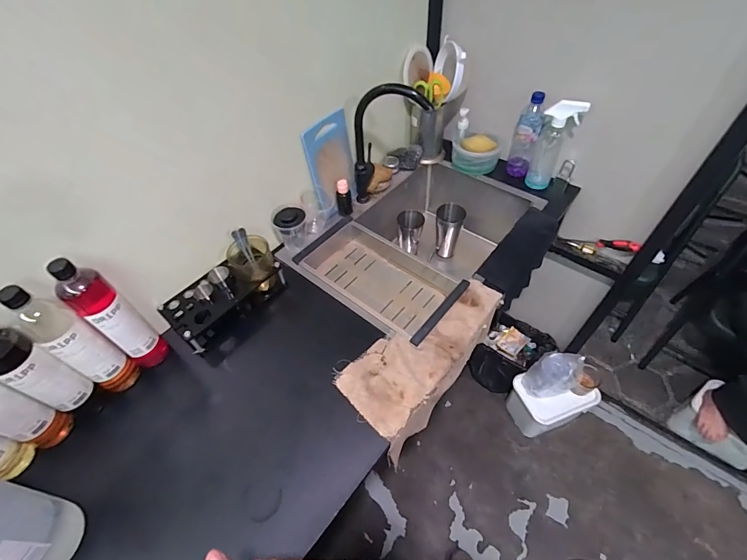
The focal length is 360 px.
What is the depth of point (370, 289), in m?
0.863
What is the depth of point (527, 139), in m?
0.993
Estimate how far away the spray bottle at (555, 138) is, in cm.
97.8
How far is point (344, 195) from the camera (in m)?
0.977
